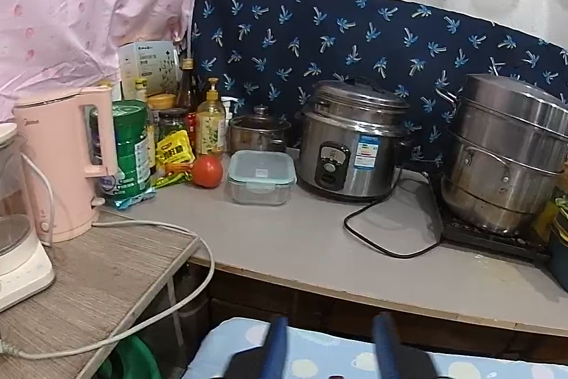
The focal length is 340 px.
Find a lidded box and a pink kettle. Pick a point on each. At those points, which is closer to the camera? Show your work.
Lidded box: pixel (261, 177), depth ≈ 70.3 cm
Pink kettle: pixel (65, 162), depth ≈ 41.9 cm
Compare the depths: 41.9 < 70.3
Closer to the camera: pink kettle
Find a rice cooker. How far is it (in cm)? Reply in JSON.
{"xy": [354, 149], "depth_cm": 73.2}
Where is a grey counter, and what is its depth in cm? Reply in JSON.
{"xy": [329, 255], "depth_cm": 61.4}
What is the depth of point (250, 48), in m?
0.935
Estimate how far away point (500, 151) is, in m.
0.610
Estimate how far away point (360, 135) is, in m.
0.719
